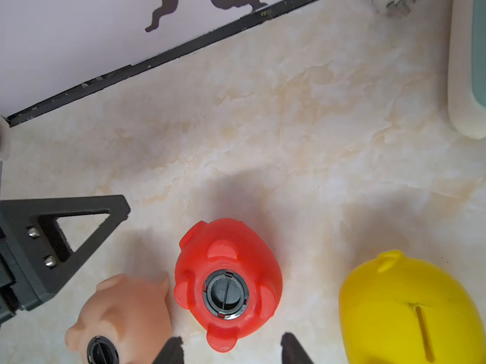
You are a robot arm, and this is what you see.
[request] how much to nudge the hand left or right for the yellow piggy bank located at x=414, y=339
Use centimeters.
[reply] 12.5 cm right
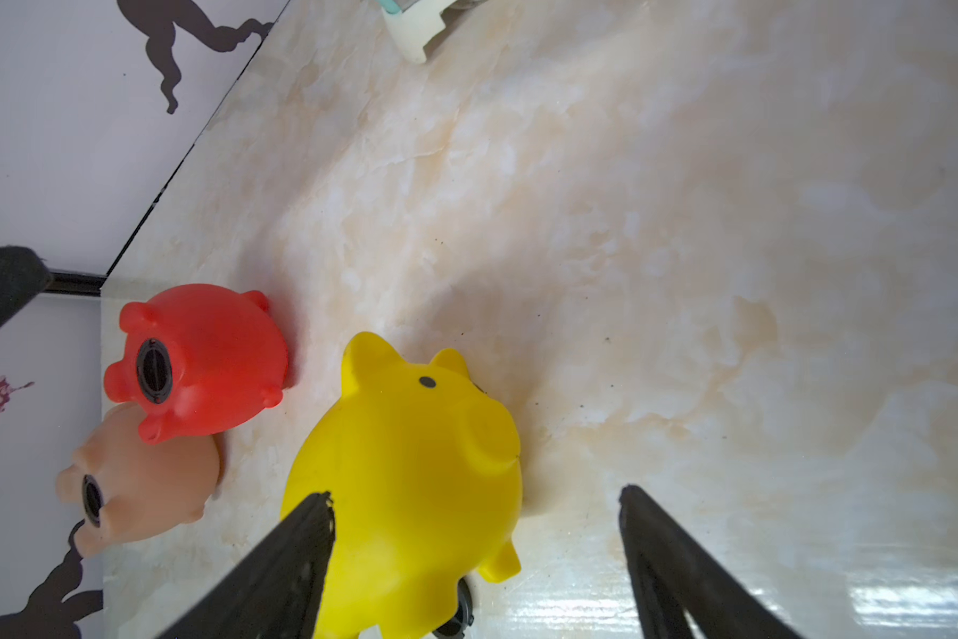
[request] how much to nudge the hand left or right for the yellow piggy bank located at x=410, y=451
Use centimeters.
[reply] 2.5 cm left
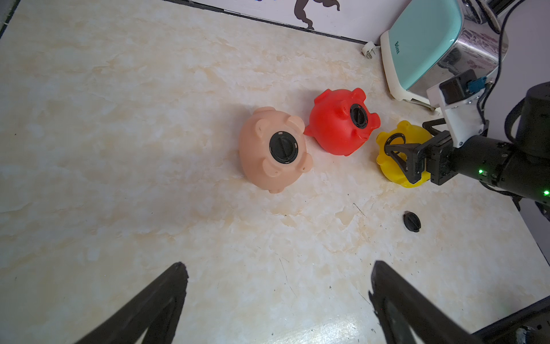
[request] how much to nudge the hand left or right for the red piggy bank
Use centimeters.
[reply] 10.8 cm right
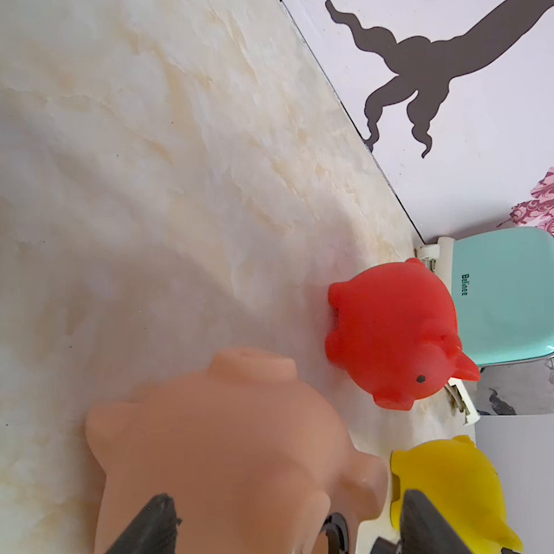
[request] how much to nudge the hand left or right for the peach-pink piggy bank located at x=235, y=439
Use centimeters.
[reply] 1.6 cm left
